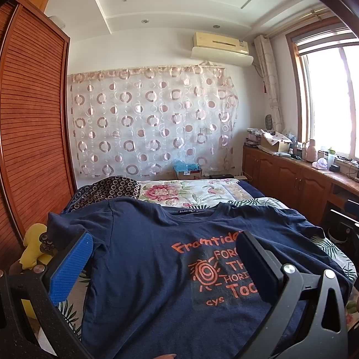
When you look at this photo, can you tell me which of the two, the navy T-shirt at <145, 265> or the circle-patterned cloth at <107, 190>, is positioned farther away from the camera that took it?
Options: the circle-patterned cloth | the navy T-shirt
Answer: the circle-patterned cloth
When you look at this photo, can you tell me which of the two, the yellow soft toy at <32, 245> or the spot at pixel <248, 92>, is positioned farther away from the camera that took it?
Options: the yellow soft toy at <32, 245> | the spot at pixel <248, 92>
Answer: the spot at pixel <248, 92>
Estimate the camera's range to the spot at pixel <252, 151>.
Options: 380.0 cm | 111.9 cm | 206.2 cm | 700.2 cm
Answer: 206.2 cm
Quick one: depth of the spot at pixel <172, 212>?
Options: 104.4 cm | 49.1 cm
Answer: 49.1 cm
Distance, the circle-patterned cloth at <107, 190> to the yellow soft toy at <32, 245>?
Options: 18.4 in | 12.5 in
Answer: 12.5 in
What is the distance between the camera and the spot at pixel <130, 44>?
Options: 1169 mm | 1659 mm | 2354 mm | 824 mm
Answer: 1659 mm
